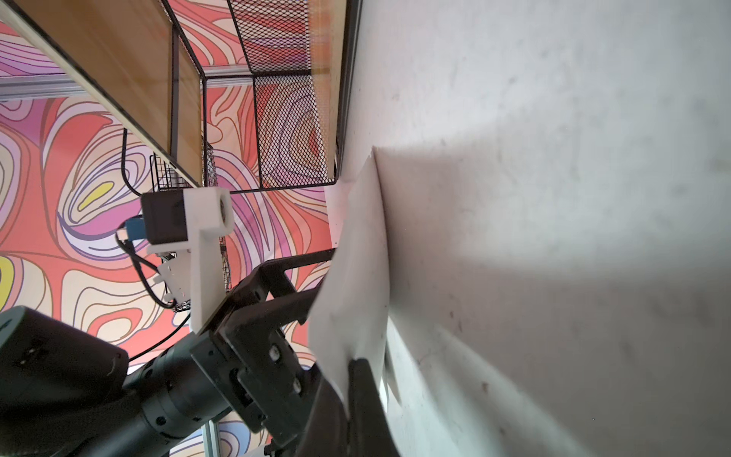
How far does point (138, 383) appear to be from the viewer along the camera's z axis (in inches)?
6.85

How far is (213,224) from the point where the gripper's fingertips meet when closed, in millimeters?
136

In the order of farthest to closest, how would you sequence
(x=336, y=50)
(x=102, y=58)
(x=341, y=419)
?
1. (x=102, y=58)
2. (x=336, y=50)
3. (x=341, y=419)

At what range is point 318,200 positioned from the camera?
0.73 m

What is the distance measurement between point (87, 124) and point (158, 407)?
32.33 inches

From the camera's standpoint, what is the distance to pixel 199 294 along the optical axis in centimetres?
17.0

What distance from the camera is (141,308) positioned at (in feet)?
2.12

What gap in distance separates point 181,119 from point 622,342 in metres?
0.35

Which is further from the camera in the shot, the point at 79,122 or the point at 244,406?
the point at 79,122

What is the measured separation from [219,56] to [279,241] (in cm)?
47.9

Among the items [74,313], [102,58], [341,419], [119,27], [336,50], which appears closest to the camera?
[341,419]

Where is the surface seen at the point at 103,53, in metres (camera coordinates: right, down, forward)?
(-0.170, -0.110, 0.172)

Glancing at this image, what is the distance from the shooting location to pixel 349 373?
8.3 centimetres

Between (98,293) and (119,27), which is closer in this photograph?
(119,27)

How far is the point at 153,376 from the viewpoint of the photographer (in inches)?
6.85

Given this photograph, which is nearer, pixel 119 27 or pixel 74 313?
pixel 119 27

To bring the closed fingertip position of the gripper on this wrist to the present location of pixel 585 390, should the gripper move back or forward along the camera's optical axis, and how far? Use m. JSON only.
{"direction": "back", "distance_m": 0.053}

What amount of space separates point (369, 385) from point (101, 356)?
0.18 m

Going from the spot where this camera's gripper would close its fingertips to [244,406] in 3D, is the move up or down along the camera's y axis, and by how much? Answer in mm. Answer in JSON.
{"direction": "down", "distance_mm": 49}

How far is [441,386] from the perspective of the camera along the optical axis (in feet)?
0.32

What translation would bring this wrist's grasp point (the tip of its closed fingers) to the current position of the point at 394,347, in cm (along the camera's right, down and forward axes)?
(2.4, 1.8, 6.2)

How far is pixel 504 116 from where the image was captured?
0.151ft

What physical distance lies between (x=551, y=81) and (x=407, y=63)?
0.149 feet

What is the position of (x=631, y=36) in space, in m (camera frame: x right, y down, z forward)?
(0.033, -0.021, 0.030)

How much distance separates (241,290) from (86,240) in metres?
0.73

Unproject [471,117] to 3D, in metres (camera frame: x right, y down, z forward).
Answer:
(0.024, -0.021, 0.053)

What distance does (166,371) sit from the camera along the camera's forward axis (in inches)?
6.79
